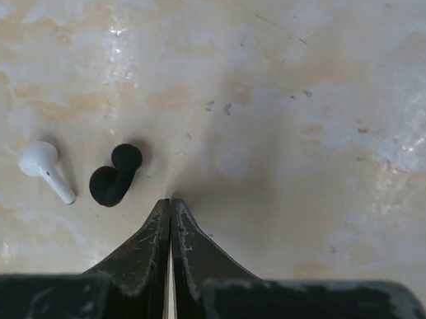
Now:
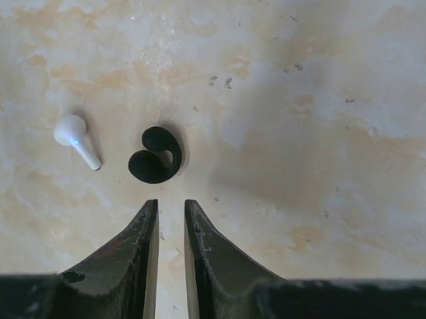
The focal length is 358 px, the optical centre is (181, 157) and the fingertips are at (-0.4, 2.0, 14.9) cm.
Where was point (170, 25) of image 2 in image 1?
[160, 43]
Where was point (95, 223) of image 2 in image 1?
[66, 261]
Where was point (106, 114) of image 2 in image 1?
[82, 141]
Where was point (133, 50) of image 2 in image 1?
[116, 70]
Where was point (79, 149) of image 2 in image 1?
[50, 180]
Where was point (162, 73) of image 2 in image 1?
[150, 96]
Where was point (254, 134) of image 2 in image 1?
[255, 165]
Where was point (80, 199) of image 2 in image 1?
[49, 235]
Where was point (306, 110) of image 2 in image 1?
[315, 140]
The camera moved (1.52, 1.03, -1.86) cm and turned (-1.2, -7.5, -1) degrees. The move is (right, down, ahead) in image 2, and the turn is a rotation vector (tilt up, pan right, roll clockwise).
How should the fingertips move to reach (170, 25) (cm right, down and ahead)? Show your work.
Same point in image 1: (160, 43)
Lens distortion: small
Corrected for the turn = (160, 43) rotated by (1.2, 7.5, 1) degrees = (209, 35)
Shift in x = 209 - 170 = 39 px
Pixels from centre = 209 - 181 = 28 px
Depth = (focal length × move right - pixels from centre × move ahead) / shift = (358 × 1.52 - 28 × (-1.86)) / 39 = (544.16 - (-52.08)) / 39 = 596.24 / 39 = 15.3 cm
Right of the camera = (x - centre x) × depth / focal length = (170 - 181) × 15.3 / 358 = -0.5 cm
Down from the camera = (y - centre y) × depth / focal length = (25 - 157) × 15.3 / 358 = -5.6 cm
Offset = (right, down, depth) - fingertips = (-0.5, -5.6, 15.3) - (-0.4, 2.0, 14.9) = (-0.1, -7.6, 0.4) cm
Is that point where the fingertips would close? no
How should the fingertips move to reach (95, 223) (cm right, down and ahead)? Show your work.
Same point in image 1: (66, 261)
Lens distortion: small
Corrected for the turn = (66, 261) rotated by (1.2, 7.5, 1) degrees = (115, 248)
Shift in y = 248 - 223 = 25 px
Pixels from centre = 248 - 157 = 91 px
Depth = (focal length × move down - pixels from centre × move ahead) / shift = (358 × 1.03 - 91 × (-1.86)) / 25 = (368.74 - (-169.26)) / 25 = 538 / 25 = 21.5 cm
Right of the camera = (x - centre x) × depth / focal length = (95 - 181) × 21.5 / 358 = -5.2 cm
Down from the camera = (y - centre y) × depth / focal length = (223 - 157) × 21.5 / 358 = 4.0 cm
Offset = (right, down, depth) - fingertips = (-5.2, 4.0, 21.5) - (-0.4, 2.0, 14.9) = (-4.8, 2.0, 6.6) cm
Is that point where the fingertips would close? no
